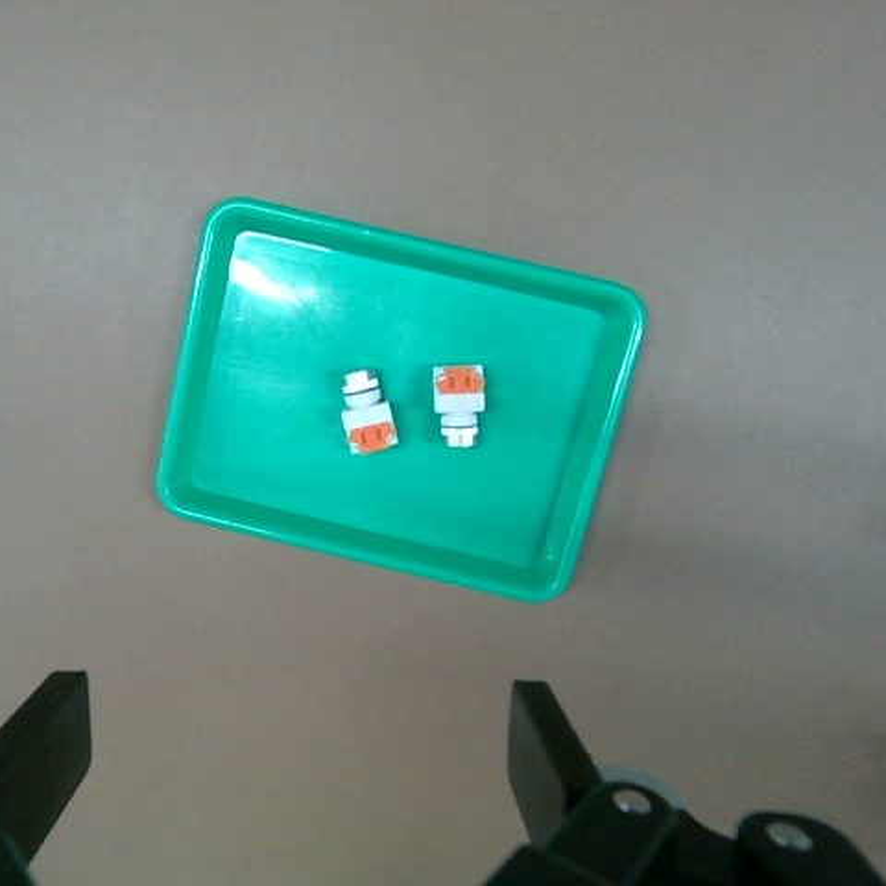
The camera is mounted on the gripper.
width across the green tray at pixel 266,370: 338mm
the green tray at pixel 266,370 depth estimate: 576mm
